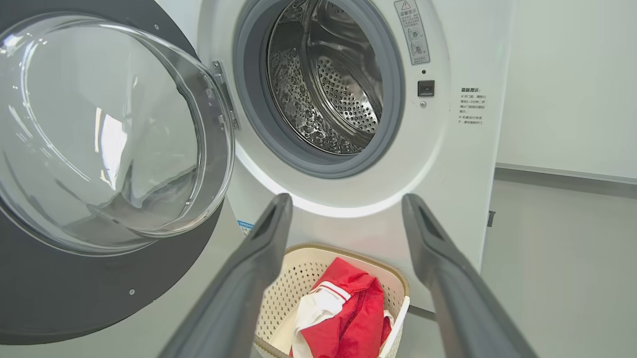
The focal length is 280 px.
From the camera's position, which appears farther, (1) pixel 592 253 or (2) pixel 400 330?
(1) pixel 592 253

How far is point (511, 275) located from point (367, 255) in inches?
15.43

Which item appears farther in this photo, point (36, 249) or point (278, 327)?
point (278, 327)

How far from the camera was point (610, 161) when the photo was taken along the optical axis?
0.796 metres

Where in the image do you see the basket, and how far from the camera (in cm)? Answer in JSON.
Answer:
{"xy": [291, 268], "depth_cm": 63.8}

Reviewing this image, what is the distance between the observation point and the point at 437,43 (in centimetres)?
36.2

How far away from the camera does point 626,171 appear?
783mm

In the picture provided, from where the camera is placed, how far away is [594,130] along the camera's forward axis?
788 mm

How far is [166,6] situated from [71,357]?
0.828 m

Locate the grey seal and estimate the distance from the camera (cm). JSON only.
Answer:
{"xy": [250, 114], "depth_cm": 55.2}

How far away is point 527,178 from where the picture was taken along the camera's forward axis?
1.048 m

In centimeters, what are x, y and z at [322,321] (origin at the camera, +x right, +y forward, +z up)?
(0.7, 49.6, -26.0)

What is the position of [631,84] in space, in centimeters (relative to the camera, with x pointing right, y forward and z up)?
(85.3, 69.8, 26.1)

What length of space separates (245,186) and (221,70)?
250mm

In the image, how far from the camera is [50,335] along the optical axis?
0.283m

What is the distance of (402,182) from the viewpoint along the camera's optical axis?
0.482 metres

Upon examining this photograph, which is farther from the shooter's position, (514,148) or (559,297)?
(514,148)

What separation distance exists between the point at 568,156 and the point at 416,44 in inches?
32.94

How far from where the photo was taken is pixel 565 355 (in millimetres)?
456
